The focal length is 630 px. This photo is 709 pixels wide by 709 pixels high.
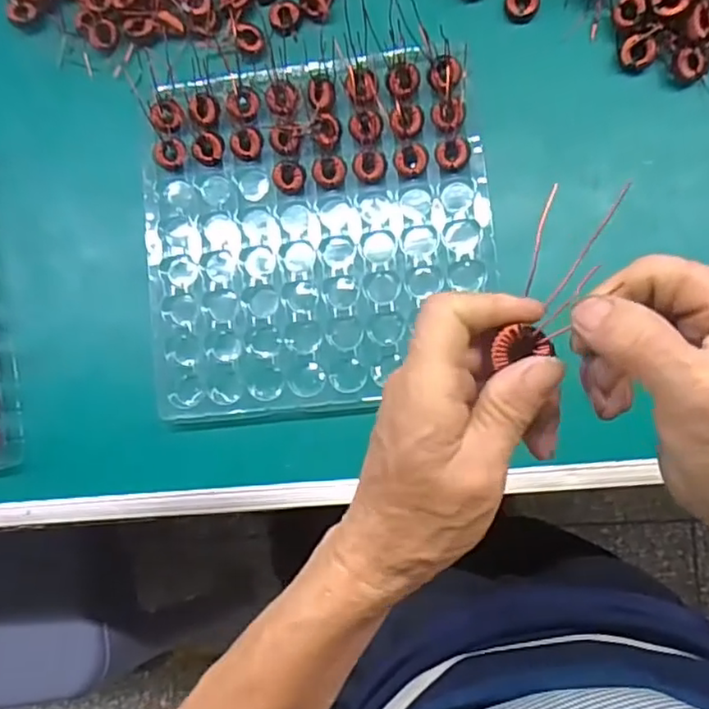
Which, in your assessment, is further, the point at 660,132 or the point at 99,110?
the point at 99,110

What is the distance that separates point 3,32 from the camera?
0.584 metres

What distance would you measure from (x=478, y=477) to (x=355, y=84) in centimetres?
38.9

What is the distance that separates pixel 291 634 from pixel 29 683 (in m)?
0.704

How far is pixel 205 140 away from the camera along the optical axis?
1.762 feet

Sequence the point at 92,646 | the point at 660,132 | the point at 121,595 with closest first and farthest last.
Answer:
the point at 660,132 → the point at 92,646 → the point at 121,595

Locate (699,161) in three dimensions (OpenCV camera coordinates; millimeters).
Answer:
(274, -153, 497)

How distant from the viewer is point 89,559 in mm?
855

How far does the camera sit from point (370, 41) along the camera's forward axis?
501 millimetres

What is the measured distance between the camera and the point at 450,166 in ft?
1.674

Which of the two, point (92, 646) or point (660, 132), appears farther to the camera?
point (92, 646)

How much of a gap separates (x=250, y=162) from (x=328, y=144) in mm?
71

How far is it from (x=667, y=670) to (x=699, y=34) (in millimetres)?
450

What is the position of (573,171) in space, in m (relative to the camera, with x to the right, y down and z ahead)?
(0.179, -0.150, 0.511)

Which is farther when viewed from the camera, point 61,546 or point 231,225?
point 61,546

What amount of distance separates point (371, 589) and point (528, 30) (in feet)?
1.540

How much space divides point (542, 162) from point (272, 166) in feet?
0.744

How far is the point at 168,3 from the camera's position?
21.13 inches

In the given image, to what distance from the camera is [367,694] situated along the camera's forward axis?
43.2 cm

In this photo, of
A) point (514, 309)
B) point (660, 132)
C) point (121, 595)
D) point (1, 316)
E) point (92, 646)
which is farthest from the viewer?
point (121, 595)

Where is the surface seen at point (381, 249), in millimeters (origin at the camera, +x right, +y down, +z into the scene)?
(23, -87, 518)

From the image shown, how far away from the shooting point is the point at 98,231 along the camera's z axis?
576 millimetres

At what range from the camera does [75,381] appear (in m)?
0.568
